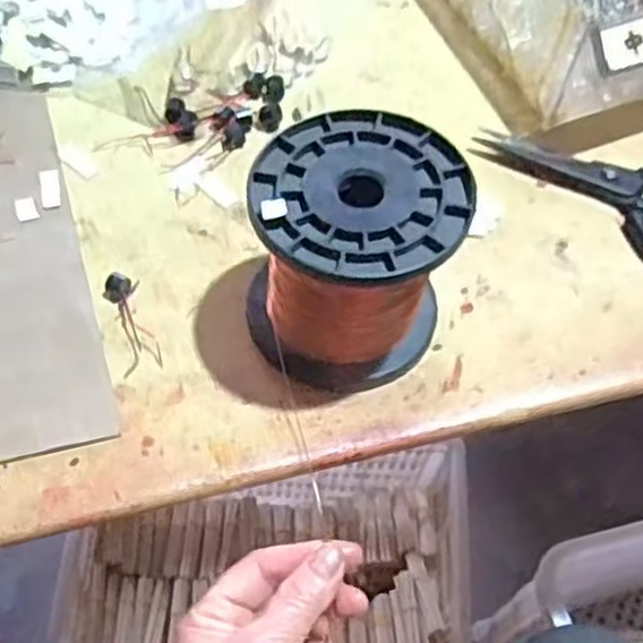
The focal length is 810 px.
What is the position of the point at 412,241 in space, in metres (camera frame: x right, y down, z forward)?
(0.036, -0.031, 0.360)

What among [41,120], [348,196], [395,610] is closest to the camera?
[348,196]

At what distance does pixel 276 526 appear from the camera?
38.49 inches

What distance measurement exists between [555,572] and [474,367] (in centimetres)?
47.5

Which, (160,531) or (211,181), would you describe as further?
(160,531)

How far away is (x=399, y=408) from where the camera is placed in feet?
1.34

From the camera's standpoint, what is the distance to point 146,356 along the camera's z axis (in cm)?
41.6

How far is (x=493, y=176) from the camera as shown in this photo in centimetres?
50.6

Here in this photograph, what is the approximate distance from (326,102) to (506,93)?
0.11m

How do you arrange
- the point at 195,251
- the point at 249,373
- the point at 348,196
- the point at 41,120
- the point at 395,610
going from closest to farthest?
the point at 348,196, the point at 249,373, the point at 195,251, the point at 41,120, the point at 395,610

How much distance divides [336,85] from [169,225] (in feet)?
0.47

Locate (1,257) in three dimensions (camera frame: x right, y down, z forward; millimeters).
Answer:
(-178, -36, 446)

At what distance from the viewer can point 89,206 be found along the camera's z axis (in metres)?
0.47

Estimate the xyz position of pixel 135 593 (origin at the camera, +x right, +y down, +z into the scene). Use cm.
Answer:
(-22.0, 32.2, 91.4)

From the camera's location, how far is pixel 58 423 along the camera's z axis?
0.39 meters

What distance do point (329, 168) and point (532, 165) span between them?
0.572ft

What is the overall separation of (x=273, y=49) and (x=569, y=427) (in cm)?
86.5

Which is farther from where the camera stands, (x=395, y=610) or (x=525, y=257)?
(x=395, y=610)

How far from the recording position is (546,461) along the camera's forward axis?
121.9 cm

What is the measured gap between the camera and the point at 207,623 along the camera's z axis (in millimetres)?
346

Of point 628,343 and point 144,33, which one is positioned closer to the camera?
point 628,343

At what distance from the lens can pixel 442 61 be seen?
0.56 m

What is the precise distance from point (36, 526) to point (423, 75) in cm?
36.2
